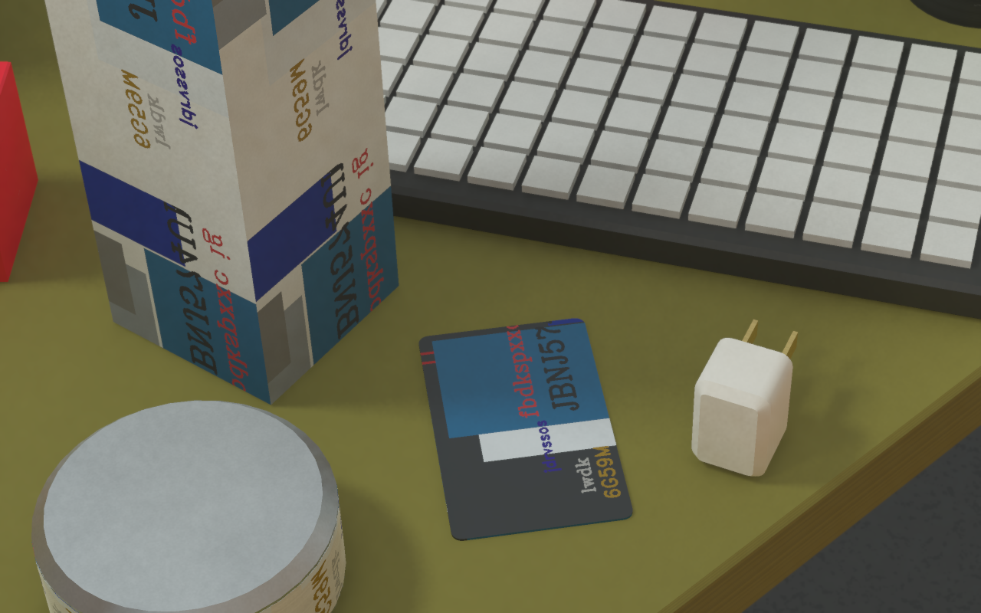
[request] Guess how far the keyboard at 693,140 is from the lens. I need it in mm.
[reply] 713
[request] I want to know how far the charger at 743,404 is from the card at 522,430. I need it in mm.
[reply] 74
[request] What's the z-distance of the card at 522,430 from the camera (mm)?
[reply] 639
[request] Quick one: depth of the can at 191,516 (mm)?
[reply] 572
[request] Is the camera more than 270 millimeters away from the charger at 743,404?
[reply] yes
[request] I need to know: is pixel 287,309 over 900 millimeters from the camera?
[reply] no
